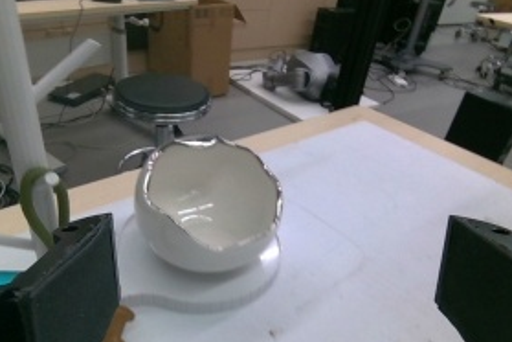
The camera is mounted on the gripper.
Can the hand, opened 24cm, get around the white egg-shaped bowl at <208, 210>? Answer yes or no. yes
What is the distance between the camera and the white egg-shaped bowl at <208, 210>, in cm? about 40.6cm
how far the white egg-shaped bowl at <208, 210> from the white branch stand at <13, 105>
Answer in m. about 0.216m
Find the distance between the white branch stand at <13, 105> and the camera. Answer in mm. about 221mm
